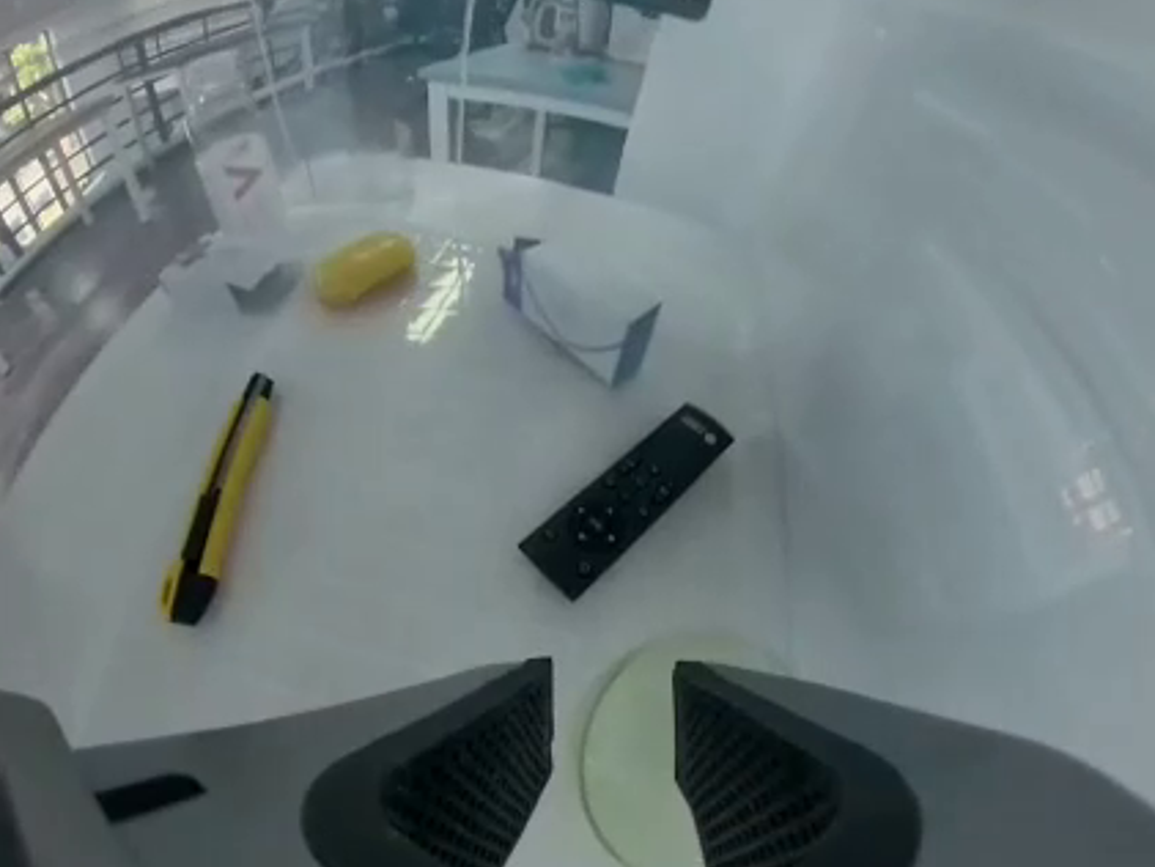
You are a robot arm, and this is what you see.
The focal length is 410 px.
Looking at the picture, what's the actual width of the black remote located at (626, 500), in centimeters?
4.5 cm
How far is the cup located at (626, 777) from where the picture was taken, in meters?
0.198 m
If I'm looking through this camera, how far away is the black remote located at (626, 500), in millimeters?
260 mm
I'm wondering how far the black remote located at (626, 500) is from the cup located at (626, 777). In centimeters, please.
16.2 cm
